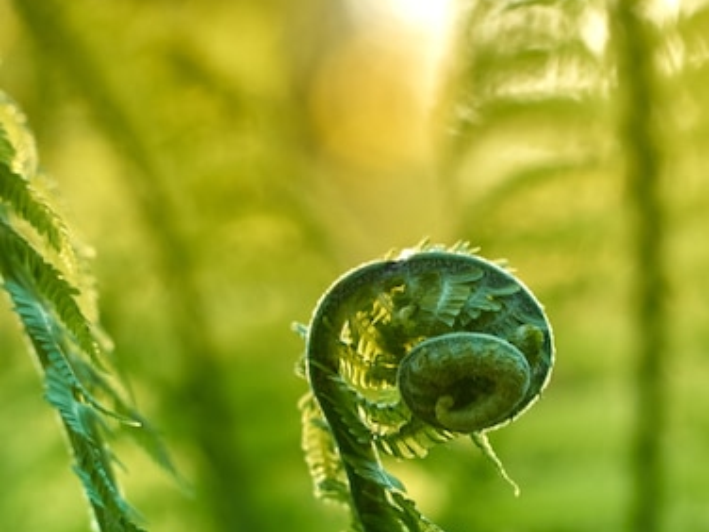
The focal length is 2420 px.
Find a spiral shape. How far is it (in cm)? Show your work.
Position in the image: (432, 346)
Endpoints: (308, 342), (553, 349)
Size in the image = sqrt((553 - 308)^2 + (349 - 342)^2) = 245 px
Actual size ≈ 4.0 cm
Depth = focal length * actual size / size in the image = 2420 * 4.0 / 245 = 39.5 cm
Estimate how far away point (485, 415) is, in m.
0.386
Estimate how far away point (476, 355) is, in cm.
38.4
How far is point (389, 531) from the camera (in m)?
0.396
